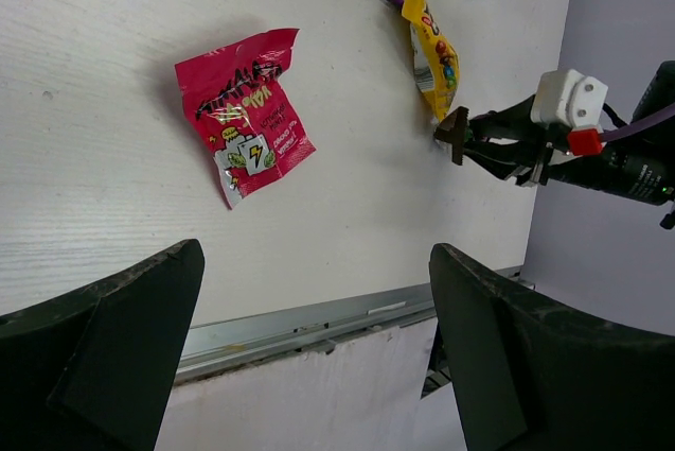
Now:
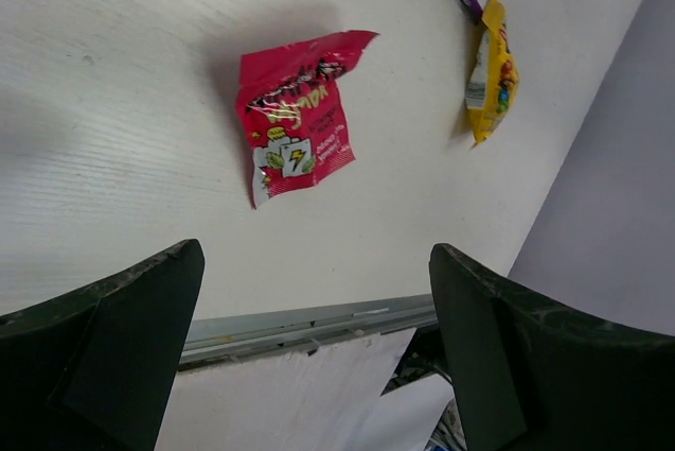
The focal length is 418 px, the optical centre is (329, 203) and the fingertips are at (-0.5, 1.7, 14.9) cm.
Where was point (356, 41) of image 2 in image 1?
[281, 40]
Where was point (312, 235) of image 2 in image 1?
[295, 229]
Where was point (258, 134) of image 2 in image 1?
[214, 138]
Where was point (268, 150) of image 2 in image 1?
[228, 151]
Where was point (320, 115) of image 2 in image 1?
[269, 113]
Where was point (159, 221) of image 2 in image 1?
[141, 230]
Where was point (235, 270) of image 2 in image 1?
[227, 272]
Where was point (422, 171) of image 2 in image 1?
[392, 155]
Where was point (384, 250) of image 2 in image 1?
[377, 239]
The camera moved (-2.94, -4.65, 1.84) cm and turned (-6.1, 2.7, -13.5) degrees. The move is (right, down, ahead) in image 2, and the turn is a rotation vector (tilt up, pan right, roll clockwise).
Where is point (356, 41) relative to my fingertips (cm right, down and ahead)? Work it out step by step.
In image 1: (281, 40)
Lens distortion: small
Without the rotation = (281, 40) rotated by (6.1, -2.7, 13.5) degrees = (305, -24)
Disparity in y = -24 − 41 = -65 px
Pixels from centre = -24 − 203 = -227 px
Depth = (focal length × move down − pixels from centre × move ahead) ÷ disparity = (418 × (-4.65) − (-227) × 1.84) ÷ (-65) = (-1943.7 − (-417.68)) ÷ (-65) = -1526.02 ÷ (-65) = 23.5 cm
Right of the camera = (x − centre x) × depth ÷ focal length = (356 − 329) × 23.5 ÷ 418 = 1.5 cm
Down from the camera = (y − centre y) × depth ÷ focal length = (41 − 203) × 23.5 ÷ 418 = -9.1 cm
From the fingertips = (right, down, depth) − fingertips = (1.5, -9.1, 23.5) − (-0.5, 1.7, 14.9) = (2.0, -10.8, 8.6) cm
Between the fingers? no
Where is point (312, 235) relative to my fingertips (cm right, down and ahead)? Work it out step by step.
In image 1: (295, 229)
Lens distortion: small
Without the rotation = (295, 229) rotated by (6.1, -2.7, 13.5) degrees = (275, 174)
Disparity in y = 174 − 235 = -61 px
Pixels from centre = 174 − 203 = -29 px
Depth = (focal length × move down − pixels from centre × move ahead) ÷ disparity = (418 × (-4.65) − (-29) × 1.84) ÷ (-61) = (-1943.7 − (-53.36)) ÷ (-61) = -1890.34 ÷ (-61) = 31.0 cm
Right of the camera = (x − centre x) × depth ÷ focal length = (312 − 329) × 31.0 ÷ 418 = -1.3 cm
Down from the camera = (y − centre y) × depth ÷ focal length = (235 − 203) × 31.0 ÷ 418 = 2.4 cm
From the fingertips = (right, down, depth) − fingertips = (-1.3, 2.4, 31.0) − (-0.5, 1.7, 14.9) = (-0.8, 0.7, 16.1) cm
Between the fingers? no
